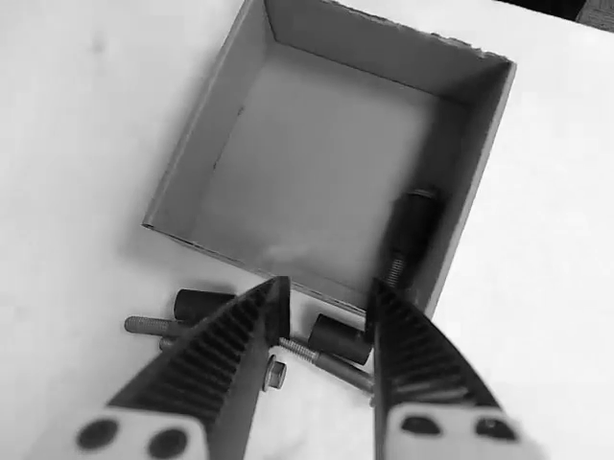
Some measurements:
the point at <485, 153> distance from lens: 8.5 in.
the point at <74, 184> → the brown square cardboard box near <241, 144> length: 4.4 in.
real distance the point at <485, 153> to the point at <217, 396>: 7.2 in.
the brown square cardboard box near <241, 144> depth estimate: 10.9 in.
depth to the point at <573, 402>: 9.4 in.
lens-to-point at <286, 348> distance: 9.7 in.
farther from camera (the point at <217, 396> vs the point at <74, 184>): The point at <74, 184>.
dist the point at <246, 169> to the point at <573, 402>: 9.2 in.
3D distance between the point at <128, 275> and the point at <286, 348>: 4.3 in.
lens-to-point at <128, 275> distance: 10.5 in.
